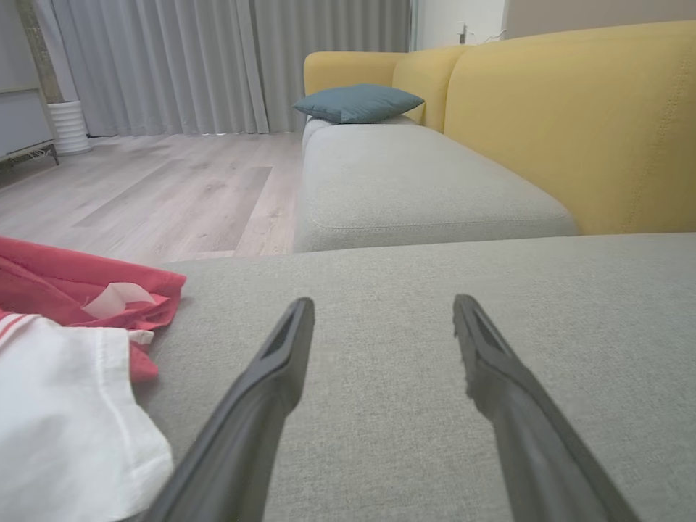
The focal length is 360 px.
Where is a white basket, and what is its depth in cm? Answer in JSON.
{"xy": [67, 114], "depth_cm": 247.6}
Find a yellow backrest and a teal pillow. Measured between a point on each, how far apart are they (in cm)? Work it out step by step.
Yellow backrest: pixel (634, 114), depth ≈ 60.9 cm
Teal pillow: pixel (367, 102), depth ≈ 161.1 cm
Gap in the image plane ≈ 72.2 cm
Depth gap = 161.1 − 60.9 = 100.2 cm
Total distance = √(gap in the image plane² + depth gap²) = √(72.2² + 100.2²) = 123.5 cm
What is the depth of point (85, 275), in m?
0.299
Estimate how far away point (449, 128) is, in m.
1.512
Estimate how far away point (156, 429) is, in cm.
17.5
